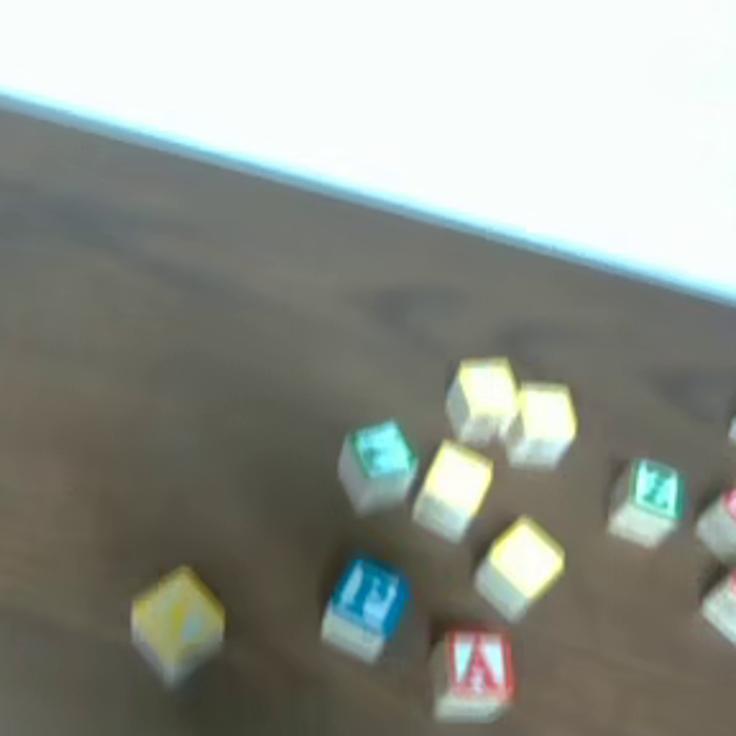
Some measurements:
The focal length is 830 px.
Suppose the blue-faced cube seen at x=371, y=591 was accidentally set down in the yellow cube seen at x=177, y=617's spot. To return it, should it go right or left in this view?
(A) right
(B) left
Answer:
(A)
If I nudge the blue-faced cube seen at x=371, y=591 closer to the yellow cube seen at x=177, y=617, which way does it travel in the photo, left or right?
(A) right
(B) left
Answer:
(B)
